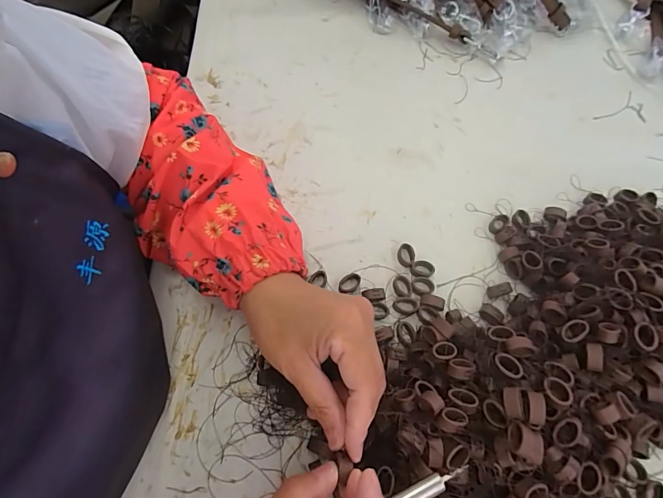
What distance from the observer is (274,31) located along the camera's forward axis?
0.471m

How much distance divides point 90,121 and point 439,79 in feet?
1.228

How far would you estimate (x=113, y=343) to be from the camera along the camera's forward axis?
0.817 feet

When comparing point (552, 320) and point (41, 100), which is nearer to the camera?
point (41, 100)

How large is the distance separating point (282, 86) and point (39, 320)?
337 millimetres

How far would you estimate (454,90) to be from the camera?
45.8 cm

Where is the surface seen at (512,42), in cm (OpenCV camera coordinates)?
(21.9, -25.1, 48.1)

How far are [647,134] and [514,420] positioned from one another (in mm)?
385

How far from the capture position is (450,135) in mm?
437

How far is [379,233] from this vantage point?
15.12 inches

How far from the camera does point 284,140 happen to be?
0.417 metres

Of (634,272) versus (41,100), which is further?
(634,272)

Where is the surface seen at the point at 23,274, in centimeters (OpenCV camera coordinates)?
(-15.3, 1.3, 19.7)

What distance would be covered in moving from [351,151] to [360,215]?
0.077 metres

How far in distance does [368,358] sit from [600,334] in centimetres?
18.7

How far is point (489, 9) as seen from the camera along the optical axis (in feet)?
1.568

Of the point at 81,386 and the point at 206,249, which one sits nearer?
the point at 81,386

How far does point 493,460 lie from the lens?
265 millimetres

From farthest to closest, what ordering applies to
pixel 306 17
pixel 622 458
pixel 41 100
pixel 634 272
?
pixel 306 17 > pixel 634 272 > pixel 622 458 > pixel 41 100

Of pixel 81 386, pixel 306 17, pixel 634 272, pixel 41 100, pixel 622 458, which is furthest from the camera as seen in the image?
pixel 306 17

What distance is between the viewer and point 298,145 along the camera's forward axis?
41.7cm

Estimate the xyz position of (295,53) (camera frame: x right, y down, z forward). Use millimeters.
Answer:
(-42, -227, 460)

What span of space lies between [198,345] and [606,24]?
614mm
